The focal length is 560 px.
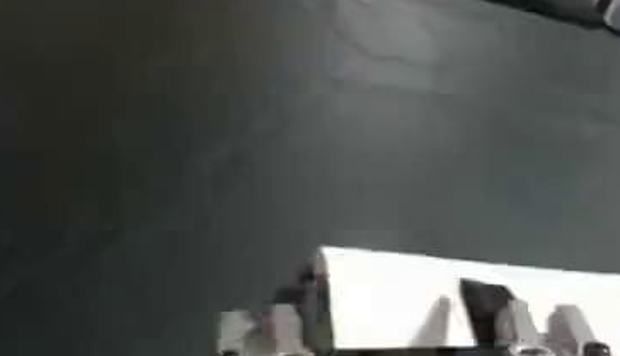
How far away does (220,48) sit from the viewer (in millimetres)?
360

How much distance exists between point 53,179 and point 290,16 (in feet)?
0.685

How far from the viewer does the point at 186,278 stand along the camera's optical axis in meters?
0.240

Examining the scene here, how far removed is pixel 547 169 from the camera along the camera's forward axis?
335 millimetres

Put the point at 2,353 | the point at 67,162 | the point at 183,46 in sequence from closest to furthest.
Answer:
the point at 2,353 < the point at 67,162 < the point at 183,46

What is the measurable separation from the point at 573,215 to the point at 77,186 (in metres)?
0.260

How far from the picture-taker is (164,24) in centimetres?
36.8

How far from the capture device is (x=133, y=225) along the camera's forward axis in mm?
254

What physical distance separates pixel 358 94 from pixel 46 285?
8.10 inches

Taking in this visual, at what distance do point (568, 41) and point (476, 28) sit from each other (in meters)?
0.088

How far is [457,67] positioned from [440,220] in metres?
0.157

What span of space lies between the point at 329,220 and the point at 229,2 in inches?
7.98

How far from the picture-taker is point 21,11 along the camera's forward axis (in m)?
0.348

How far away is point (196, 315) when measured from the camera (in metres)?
0.229

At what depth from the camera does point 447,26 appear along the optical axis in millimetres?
442

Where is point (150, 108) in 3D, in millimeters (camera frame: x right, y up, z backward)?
(-84, 38, -310)

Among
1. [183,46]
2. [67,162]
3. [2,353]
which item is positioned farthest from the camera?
[183,46]

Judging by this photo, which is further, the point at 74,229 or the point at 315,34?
the point at 315,34

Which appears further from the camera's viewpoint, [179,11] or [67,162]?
[179,11]

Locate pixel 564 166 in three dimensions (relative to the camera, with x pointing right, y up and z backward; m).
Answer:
(0.161, 0.007, -0.340)

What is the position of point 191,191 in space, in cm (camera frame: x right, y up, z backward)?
(-5.5, -0.6, -27.4)

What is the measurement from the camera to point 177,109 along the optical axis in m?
0.313
